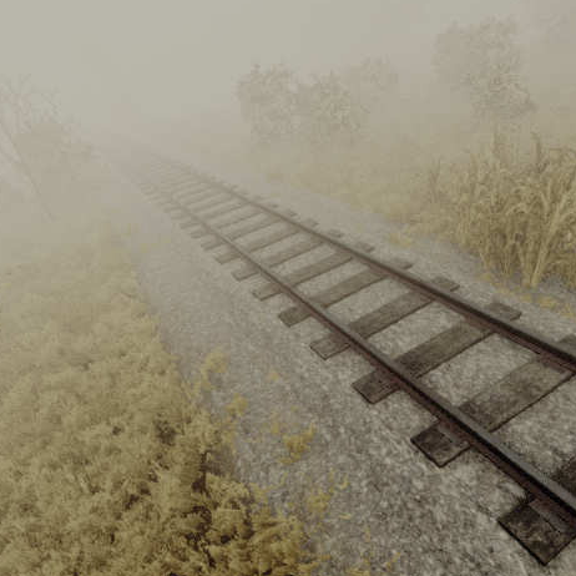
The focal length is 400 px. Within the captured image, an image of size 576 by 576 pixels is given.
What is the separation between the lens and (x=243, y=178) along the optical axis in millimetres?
15071

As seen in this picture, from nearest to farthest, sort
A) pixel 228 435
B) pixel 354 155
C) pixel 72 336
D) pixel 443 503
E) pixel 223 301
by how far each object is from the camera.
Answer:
pixel 443 503 < pixel 228 435 < pixel 223 301 < pixel 72 336 < pixel 354 155

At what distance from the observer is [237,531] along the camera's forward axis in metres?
4.09

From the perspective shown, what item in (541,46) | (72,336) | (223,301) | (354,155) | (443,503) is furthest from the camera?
(541,46)

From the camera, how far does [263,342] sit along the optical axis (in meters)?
6.14

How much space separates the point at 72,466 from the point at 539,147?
9623mm

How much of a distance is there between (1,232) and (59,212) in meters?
2.24

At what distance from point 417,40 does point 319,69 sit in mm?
15567

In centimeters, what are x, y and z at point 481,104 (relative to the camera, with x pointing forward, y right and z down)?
(1504, 701, -657)

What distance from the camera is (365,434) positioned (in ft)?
13.9

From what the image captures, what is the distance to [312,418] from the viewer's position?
4.72m

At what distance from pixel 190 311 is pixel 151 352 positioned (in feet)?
3.45

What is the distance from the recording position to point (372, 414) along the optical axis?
14.4ft

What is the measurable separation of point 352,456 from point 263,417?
4.19 ft

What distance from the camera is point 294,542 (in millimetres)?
3433

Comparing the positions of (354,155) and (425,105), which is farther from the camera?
(425,105)

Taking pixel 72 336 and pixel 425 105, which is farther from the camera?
pixel 425 105

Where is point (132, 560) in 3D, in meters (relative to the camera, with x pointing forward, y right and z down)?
(3.67, -1.52, 2.66)

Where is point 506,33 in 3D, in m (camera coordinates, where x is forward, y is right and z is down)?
(18.18, 9.42, -10.87)

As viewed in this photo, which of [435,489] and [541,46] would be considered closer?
[435,489]
